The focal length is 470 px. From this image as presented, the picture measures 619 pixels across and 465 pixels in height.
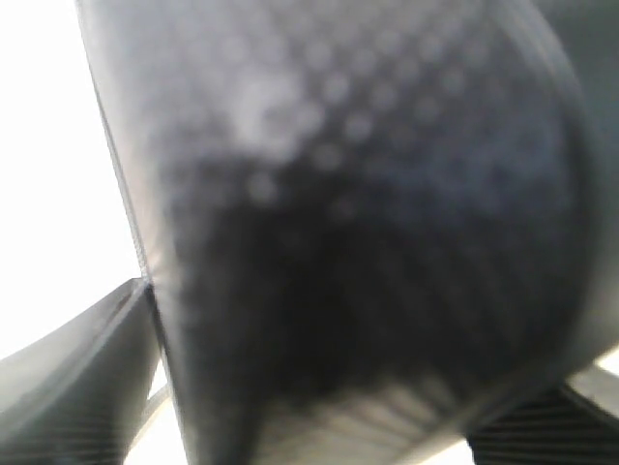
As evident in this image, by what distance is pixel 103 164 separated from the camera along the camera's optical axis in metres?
0.344

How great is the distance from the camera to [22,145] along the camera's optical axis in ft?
1.338

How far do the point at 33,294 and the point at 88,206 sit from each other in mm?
72

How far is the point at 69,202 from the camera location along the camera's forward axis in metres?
0.351

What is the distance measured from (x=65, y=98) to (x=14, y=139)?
6.6 cm

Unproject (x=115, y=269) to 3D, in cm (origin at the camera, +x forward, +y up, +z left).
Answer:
(30.4, -3.8, 12.2)

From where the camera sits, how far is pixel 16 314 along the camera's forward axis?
0.339 meters

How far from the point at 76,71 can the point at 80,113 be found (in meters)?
0.046

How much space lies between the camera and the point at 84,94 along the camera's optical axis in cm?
38.4

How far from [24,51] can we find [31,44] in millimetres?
10

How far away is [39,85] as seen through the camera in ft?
1.397

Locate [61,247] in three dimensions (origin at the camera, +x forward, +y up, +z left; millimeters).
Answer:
(339, -26, 174)

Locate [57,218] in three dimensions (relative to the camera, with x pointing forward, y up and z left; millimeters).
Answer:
(351, -6, 183)

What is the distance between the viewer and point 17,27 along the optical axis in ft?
1.504

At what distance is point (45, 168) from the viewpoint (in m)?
0.380

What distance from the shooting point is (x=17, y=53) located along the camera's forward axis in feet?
1.481

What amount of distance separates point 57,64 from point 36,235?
0.515ft
